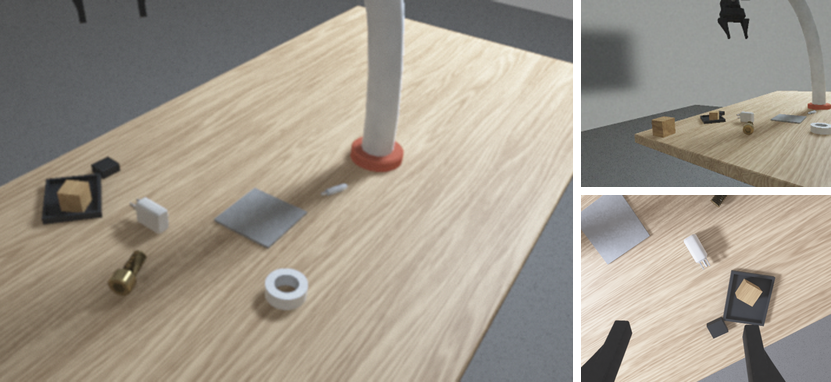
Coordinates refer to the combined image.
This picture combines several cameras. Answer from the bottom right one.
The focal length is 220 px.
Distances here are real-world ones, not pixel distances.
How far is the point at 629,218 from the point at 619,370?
0.322m

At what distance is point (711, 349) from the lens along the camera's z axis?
1.487ft

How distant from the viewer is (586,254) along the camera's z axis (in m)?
0.405

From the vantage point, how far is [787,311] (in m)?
0.426

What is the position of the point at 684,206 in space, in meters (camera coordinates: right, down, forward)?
(-0.039, -0.144, 0.378)

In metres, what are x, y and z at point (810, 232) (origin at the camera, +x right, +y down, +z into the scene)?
(0.186, -0.100, 0.384)

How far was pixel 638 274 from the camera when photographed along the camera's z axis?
1.357 feet

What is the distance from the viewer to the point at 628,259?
40.6 centimetres

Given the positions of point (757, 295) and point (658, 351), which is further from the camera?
point (658, 351)

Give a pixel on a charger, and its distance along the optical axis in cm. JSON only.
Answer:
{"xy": [696, 249], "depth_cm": 36.1}

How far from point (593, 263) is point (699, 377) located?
1.049ft

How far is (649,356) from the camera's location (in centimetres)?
46.1

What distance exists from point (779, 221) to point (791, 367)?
142.1 cm

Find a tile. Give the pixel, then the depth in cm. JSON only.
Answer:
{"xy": [612, 226], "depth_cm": 38.6}

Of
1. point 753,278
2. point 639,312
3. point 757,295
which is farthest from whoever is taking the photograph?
point 639,312

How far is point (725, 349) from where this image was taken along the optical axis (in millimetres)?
452

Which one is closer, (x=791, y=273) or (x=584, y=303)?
(x=791, y=273)

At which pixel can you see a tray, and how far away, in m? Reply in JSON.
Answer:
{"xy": [742, 309], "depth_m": 0.424}

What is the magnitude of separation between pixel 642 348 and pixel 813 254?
38.6cm

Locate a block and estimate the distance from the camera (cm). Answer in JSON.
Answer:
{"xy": [748, 292], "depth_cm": 38.0}

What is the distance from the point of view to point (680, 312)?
0.432 metres
